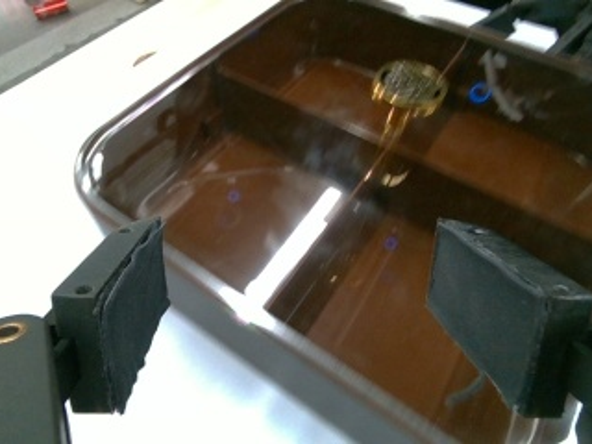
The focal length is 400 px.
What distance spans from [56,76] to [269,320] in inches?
12.05

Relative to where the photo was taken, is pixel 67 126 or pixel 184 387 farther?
pixel 67 126

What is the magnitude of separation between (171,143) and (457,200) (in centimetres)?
17.2

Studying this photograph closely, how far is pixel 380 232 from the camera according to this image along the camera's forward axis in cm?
24.7

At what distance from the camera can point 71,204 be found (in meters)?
0.25

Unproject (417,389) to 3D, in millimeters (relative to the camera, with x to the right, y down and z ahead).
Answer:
(57, 80, 196)

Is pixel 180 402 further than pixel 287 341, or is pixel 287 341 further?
pixel 180 402

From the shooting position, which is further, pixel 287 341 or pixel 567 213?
pixel 567 213

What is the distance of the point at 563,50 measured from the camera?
0.913 feet

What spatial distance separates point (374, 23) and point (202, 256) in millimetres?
216

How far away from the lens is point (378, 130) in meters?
0.30

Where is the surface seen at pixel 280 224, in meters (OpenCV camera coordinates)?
(-0.010, 0.002, 0.245)

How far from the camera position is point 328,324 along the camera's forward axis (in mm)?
211

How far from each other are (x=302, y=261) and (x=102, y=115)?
0.20m

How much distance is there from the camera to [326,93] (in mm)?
319

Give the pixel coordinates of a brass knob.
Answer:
(409, 84)

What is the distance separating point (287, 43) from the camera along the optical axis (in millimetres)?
315

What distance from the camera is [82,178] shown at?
7.31 inches
